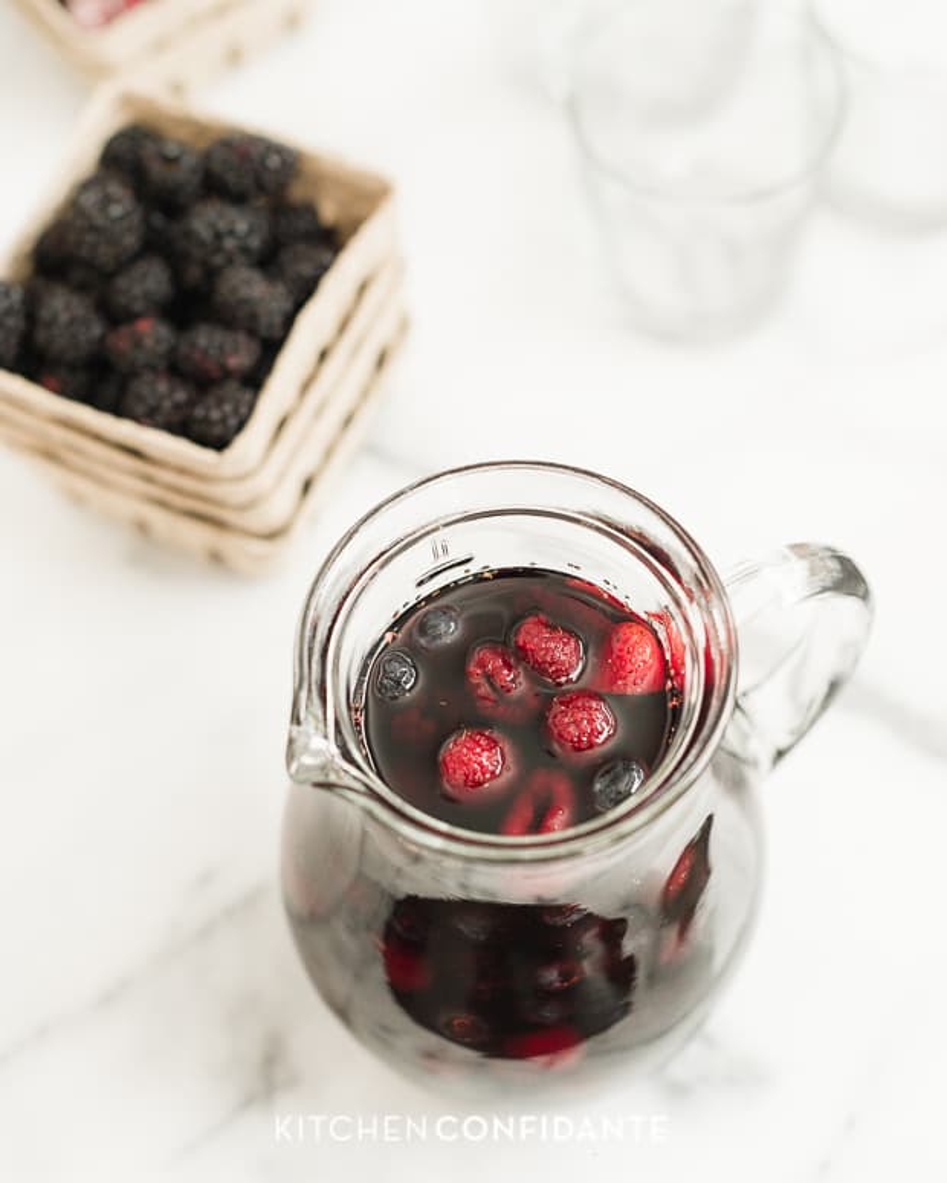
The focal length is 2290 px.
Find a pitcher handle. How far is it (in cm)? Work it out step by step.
Position in the image: (793, 644)
Opposite edges: (759, 767), (820, 547)
Apparent size = sqrt((820 - 759)**2 + (767 - 547)**2) = 228 px
Physical size ~ 5.9 cm
Depth = focal length * physical size / apparent size = 2290 * 5.9 / 228 = 59.3 cm
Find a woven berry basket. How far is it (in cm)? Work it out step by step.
Position in the image: (306, 502)
Opposite edges: (141, 533), (394, 359)
Apparent size = sqrt((394 - 141)**2 + (533 - 359)**2) = 307 px
Physical size ~ 9.7 cm
Depth = focal length * physical size / apparent size = 2290 * 9.7 / 307 = 72.4 cm
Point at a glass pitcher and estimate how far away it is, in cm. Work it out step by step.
Position in the image: (585, 889)
Opposite edges: (420, 1076), (672, 522)
Apparent size = sqrt((672 - 420)**2 + (1076 - 522)**2) = 609 px
Physical size ~ 14.9 cm
Depth = focal length * physical size / apparent size = 2290 * 14.9 / 609 = 56.0 cm
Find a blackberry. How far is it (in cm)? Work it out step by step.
Position in the image: (104, 223)
Opposite edges: (98, 269), (110, 174)
Apparent size = sqrt((110 - 98)**2 + (269 - 174)**2) = 96 px
Physical size ~ 3.0 cm
Depth = focal length * physical size / apparent size = 2290 * 3.0 / 96 = 71.6 cm
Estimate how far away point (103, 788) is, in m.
0.700
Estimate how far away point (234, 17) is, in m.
0.833
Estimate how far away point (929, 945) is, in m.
0.664
